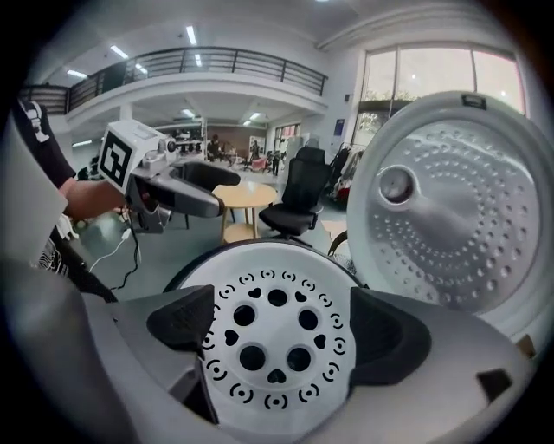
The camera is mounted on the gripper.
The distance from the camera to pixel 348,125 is 3.04 metres.
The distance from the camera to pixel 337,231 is 2.52 metres.
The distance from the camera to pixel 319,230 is 2.47 metres.
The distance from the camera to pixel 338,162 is 3.28 metres.
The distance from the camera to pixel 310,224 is 1.56 metres.
